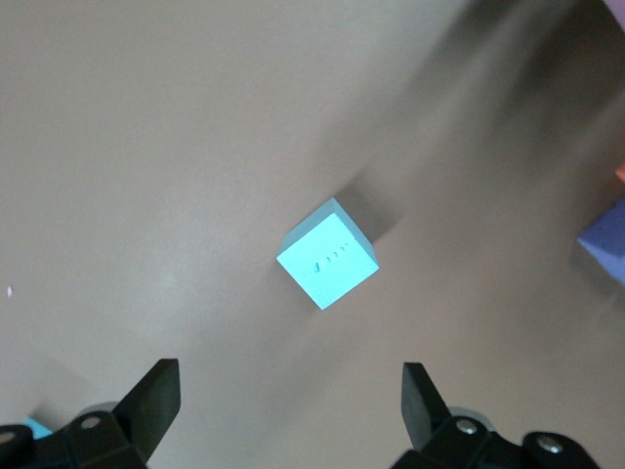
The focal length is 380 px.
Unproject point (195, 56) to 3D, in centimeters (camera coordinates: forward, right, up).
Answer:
(31.2, -9.9, 15.1)

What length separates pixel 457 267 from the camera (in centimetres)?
36.2

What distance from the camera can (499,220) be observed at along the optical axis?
13.68 inches

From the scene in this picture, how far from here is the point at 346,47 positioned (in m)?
0.307

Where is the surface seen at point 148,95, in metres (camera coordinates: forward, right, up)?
(0.321, -0.143, 0.123)

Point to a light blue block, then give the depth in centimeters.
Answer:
(327, 254), 29.8 centimeters

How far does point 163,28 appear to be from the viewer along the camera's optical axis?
306mm

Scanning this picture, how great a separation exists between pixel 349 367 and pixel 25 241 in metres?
0.346

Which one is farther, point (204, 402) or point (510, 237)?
point (204, 402)

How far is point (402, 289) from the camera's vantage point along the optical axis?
0.371m

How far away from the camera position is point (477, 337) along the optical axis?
0.384 m

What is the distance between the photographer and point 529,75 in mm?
310

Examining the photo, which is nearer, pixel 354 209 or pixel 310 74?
pixel 310 74

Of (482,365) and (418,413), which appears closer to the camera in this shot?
(418,413)

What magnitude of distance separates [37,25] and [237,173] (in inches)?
7.77

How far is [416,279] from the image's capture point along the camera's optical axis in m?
0.367

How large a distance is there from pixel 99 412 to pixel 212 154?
0.260 m

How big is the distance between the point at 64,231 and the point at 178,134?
0.491ft
